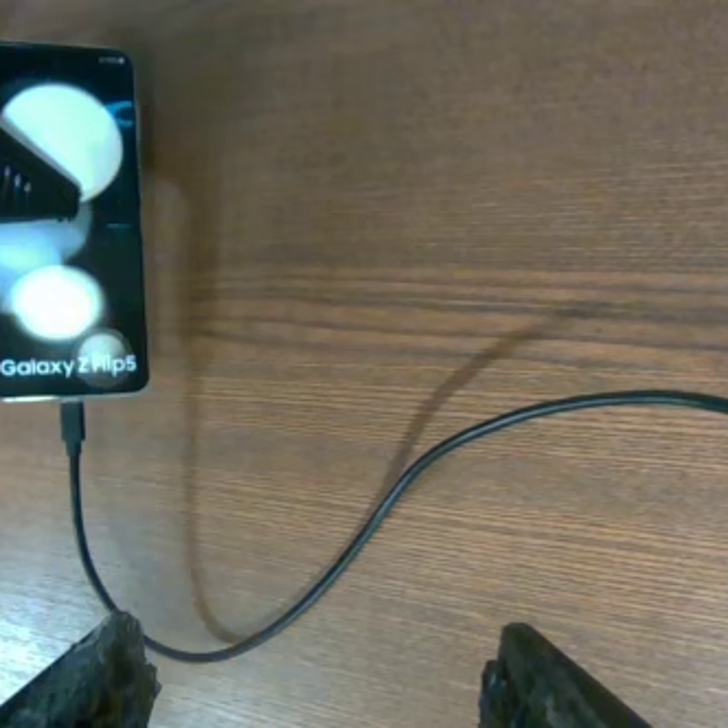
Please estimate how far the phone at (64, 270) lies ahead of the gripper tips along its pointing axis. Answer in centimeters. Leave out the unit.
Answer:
25.1
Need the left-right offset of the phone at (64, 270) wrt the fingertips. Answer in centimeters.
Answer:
left: 12.2
